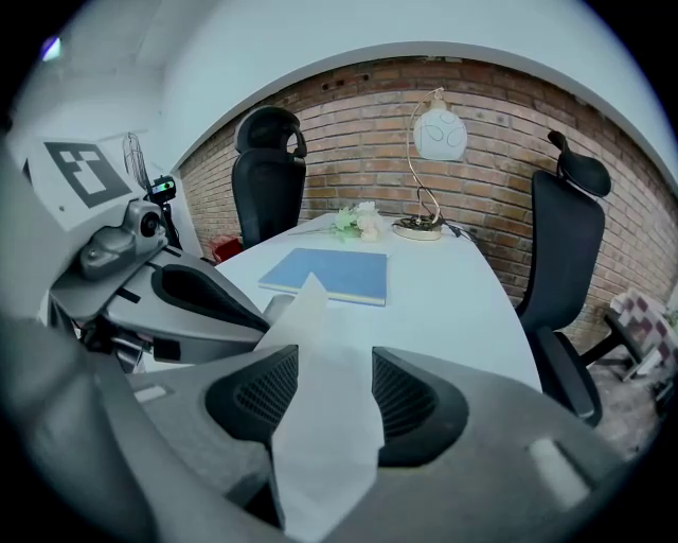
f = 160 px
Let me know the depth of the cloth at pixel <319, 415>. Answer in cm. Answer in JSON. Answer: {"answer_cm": 10.2}
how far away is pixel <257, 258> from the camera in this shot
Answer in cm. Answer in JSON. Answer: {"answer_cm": 36.2}
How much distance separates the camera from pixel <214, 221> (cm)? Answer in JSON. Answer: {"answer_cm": 142.5}
